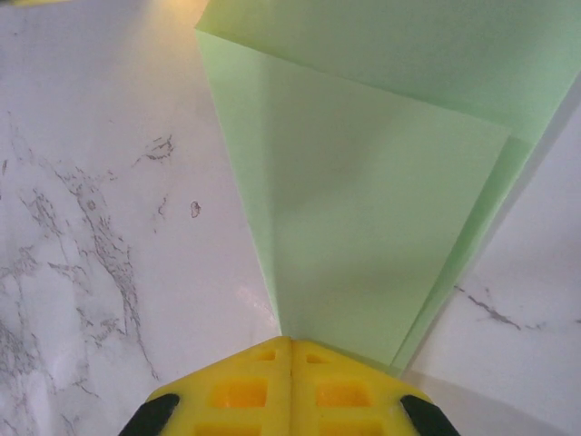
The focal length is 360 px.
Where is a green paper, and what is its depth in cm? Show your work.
Pixel: (361, 179)
Opposite edges: (279, 317), (353, 82)
Size in pixels = √((353 − 279)² + (317 − 82)²) = 246 px
Physical size ≈ 6.4 cm
Distance = focal length × physical size ÷ size in pixels = 360 × 6.4 ÷ 246 = 9.4 cm
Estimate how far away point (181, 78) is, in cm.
11.7
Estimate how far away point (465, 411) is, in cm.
7.5
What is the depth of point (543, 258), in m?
0.068
